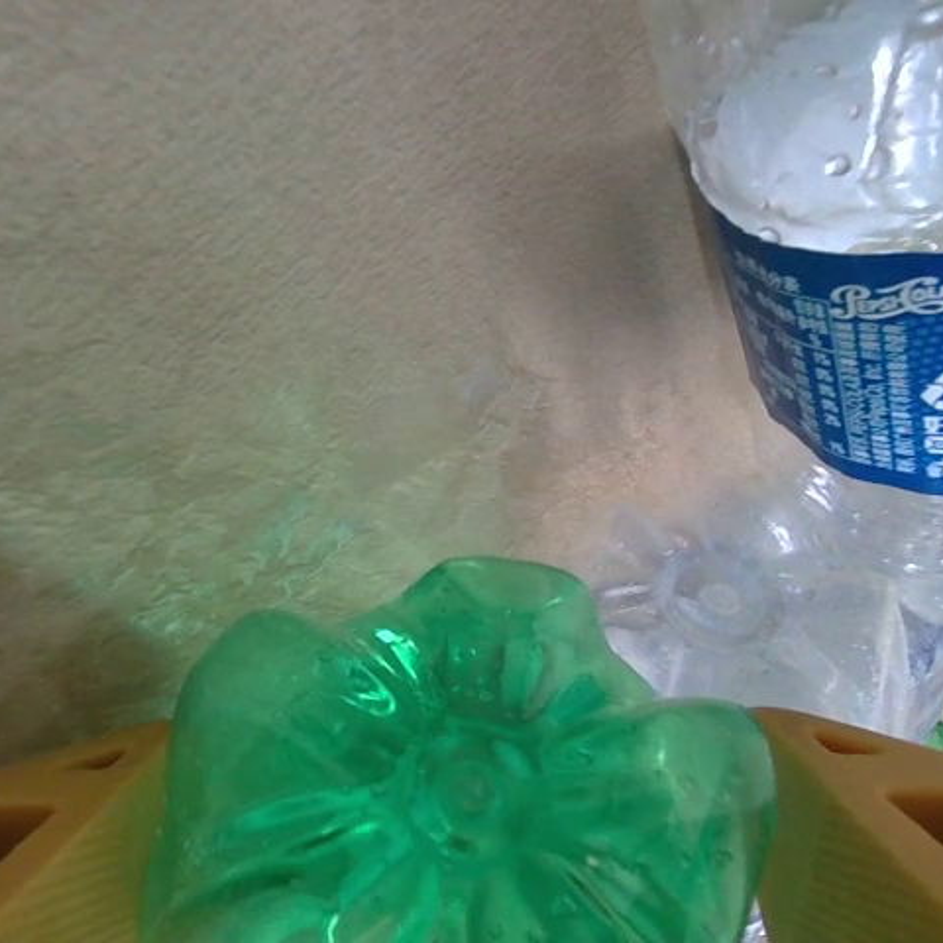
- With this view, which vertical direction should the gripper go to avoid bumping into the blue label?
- down
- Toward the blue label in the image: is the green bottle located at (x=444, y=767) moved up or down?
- up
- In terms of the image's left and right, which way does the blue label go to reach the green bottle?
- left
